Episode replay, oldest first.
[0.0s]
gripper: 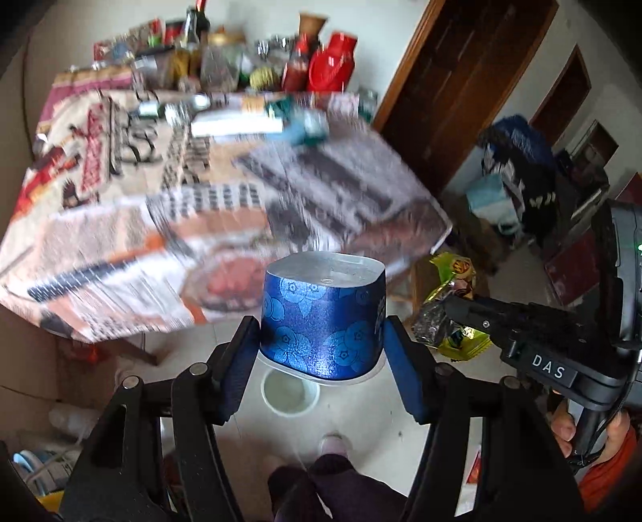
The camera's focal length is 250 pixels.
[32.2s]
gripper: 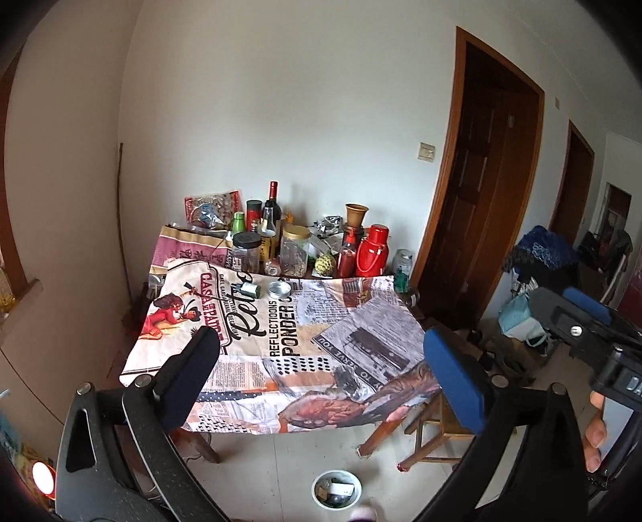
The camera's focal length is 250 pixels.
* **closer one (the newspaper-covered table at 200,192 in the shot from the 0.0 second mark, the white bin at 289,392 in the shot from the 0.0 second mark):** The newspaper-covered table.
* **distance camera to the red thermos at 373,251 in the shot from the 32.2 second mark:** 81.4 cm.
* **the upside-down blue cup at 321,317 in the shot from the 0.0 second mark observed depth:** 9.7 cm.
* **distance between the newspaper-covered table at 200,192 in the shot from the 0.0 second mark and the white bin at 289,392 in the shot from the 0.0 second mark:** 77.2 cm.
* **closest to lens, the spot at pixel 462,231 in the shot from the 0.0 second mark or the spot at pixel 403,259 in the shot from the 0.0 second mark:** The spot at pixel 403,259 in the shot from the 0.0 second mark.
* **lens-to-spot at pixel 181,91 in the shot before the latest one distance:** 39.0 cm.
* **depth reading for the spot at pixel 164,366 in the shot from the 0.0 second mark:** 72.4 cm.
